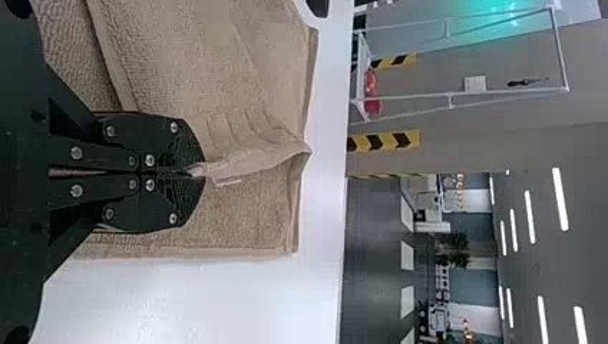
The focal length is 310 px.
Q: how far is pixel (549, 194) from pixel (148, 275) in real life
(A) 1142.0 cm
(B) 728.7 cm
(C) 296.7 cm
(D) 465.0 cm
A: (B)
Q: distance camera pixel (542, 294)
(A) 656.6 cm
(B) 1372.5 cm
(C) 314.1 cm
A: (A)
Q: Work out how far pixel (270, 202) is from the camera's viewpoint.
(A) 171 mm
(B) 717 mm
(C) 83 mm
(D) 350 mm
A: (D)
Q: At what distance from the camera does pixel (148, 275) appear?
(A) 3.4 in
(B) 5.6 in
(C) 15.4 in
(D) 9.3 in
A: (D)
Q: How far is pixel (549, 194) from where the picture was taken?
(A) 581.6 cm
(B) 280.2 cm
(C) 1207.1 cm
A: (A)
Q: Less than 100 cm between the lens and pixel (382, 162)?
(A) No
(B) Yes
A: (A)
